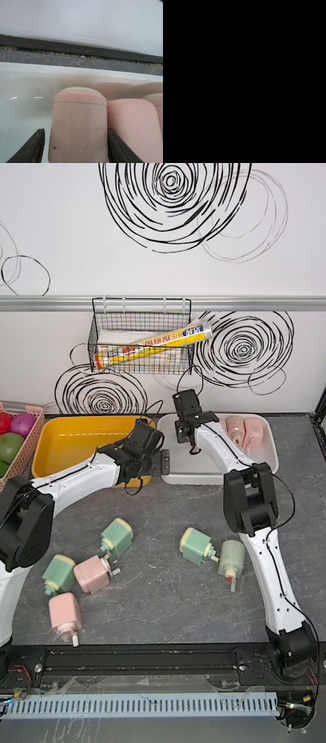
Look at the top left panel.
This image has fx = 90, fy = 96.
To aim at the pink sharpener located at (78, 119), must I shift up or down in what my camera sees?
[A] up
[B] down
[A]
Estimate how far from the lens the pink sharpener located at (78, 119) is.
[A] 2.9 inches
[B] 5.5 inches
[A]
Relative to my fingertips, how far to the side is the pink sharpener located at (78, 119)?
right: 0.1 inches
